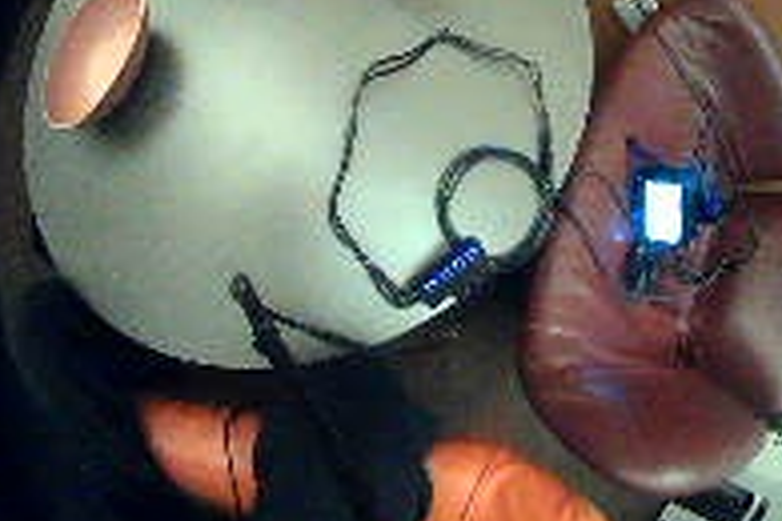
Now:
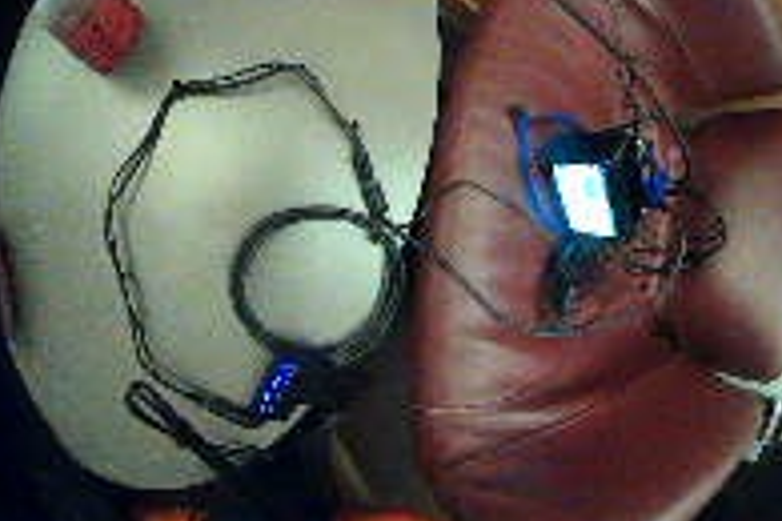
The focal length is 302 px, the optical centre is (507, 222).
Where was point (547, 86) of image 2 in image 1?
[647, 131]
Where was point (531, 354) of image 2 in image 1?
[612, 313]
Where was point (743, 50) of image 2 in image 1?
[778, 138]
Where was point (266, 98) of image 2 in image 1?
[499, 72]
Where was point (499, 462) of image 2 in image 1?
[584, 377]
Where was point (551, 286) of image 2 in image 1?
[629, 268]
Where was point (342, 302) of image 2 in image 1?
[508, 225]
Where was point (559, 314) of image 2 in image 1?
[633, 289]
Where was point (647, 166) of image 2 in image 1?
[709, 191]
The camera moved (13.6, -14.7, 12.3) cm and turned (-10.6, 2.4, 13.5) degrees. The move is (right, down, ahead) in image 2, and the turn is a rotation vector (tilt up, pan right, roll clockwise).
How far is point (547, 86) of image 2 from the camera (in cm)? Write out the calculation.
Match in image 1: (647, 131)
Lens distortion: too large to triangulate
Depth by eye ≈ 38.1 cm
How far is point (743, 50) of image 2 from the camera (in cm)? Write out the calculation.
Match in image 1: (778, 138)
Lens distortion: too large to triangulate
Depth by eye ≈ 44.7 cm
